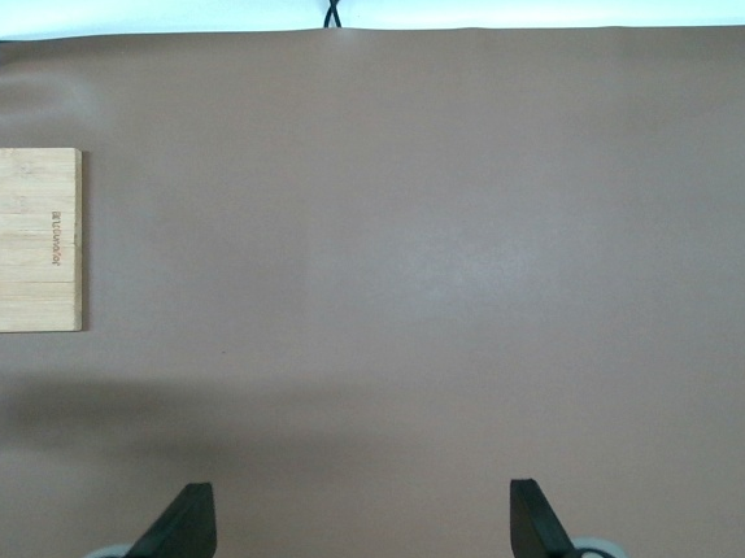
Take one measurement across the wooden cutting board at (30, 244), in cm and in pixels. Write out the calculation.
Actual span ≈ 23.5 cm
Edges: (30, 148), (30, 330)
Span in the image = 330 − 148 = 182 px
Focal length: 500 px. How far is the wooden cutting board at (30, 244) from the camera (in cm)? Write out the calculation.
Depth = focal length × actual span / span in the image = 500 × 23.5 / 182 = 64.6 cm
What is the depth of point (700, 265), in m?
0.674
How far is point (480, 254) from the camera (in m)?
0.669
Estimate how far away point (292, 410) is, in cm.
66.0
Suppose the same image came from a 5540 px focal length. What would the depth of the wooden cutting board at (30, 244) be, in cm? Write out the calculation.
Depth = focal length × actual span / span in the image = 5540 × 23.5 / 182 = 715.3 cm
